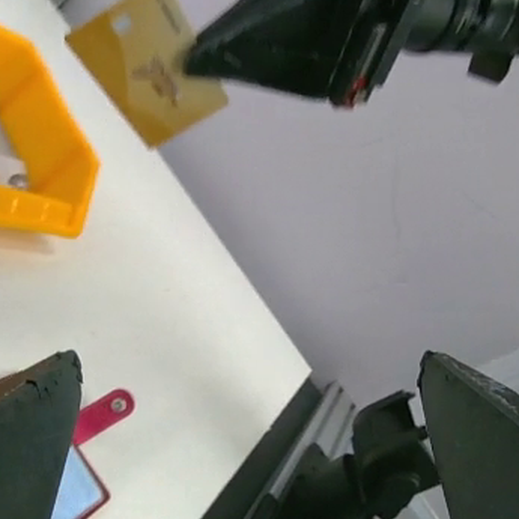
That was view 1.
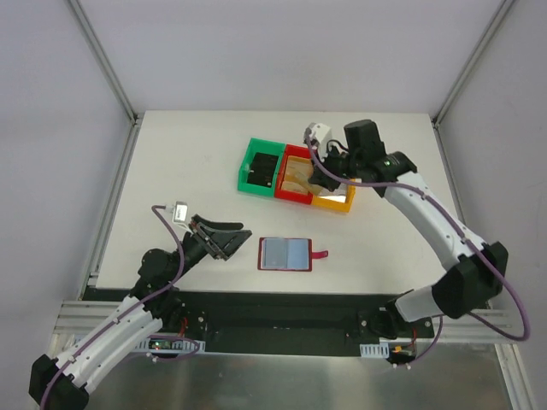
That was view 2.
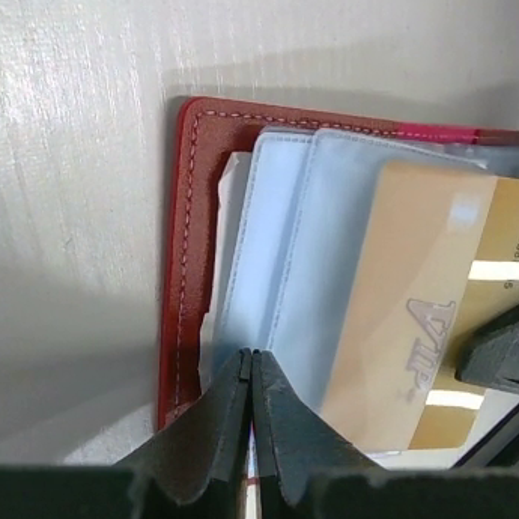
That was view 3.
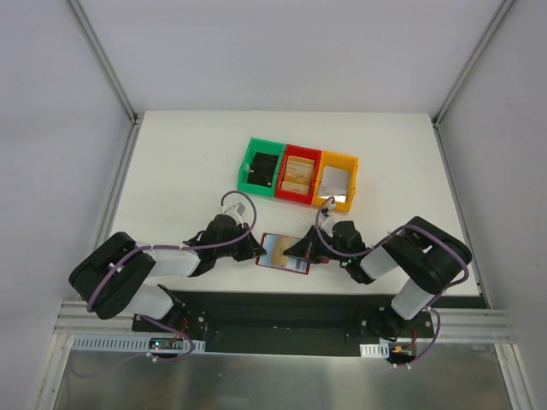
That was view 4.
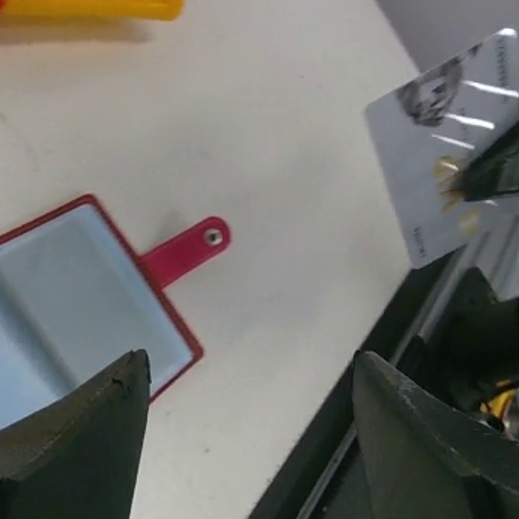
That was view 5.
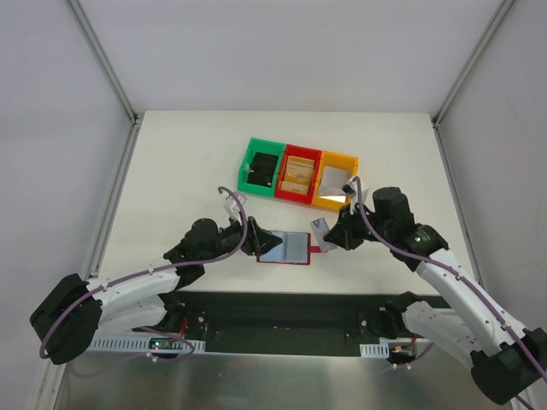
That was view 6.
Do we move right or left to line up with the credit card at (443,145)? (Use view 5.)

right

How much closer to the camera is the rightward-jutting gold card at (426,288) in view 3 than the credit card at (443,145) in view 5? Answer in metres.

0.057 m

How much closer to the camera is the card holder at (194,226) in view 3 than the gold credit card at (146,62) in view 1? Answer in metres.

0.159 m

